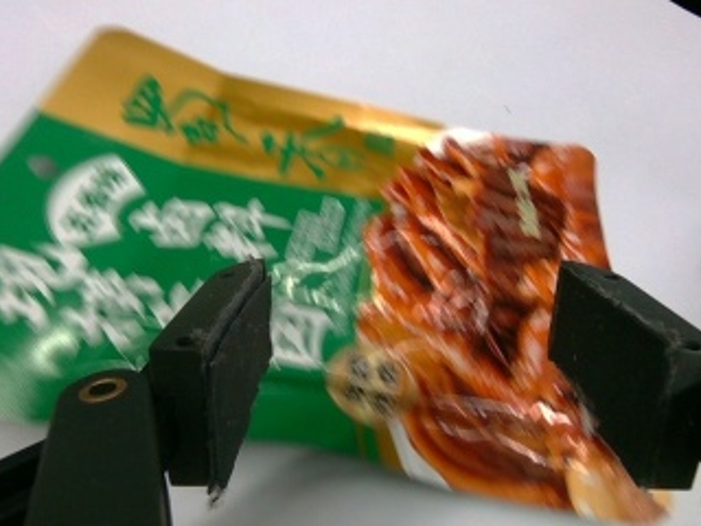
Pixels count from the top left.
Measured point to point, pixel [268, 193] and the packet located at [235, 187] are 1.3 cm apart.
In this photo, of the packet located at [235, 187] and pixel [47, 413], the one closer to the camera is pixel [47, 413].
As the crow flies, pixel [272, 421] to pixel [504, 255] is 10.4 cm.
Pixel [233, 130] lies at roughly 20.1 cm from the camera.
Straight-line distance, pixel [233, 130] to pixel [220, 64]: 6.0 cm.
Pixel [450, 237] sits 18.1 cm from the camera.
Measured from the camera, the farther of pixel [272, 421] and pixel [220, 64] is pixel [220, 64].
